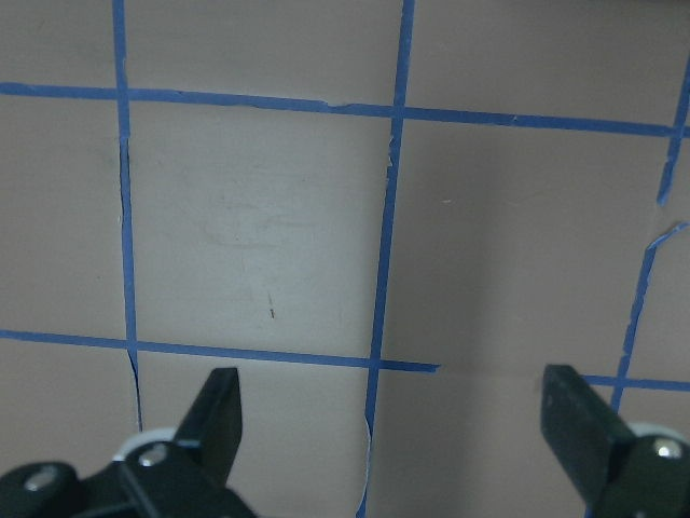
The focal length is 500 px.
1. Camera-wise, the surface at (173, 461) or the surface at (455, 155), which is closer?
The surface at (173, 461) is nearer.
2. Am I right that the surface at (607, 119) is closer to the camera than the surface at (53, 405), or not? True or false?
True.
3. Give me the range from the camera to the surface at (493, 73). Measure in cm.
It's 42.1 centimeters away.
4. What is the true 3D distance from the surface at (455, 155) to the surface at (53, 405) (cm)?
My estimate is 46.7 centimeters.
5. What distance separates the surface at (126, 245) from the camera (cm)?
46.6 centimeters or so.
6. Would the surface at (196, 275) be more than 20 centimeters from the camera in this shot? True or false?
True.
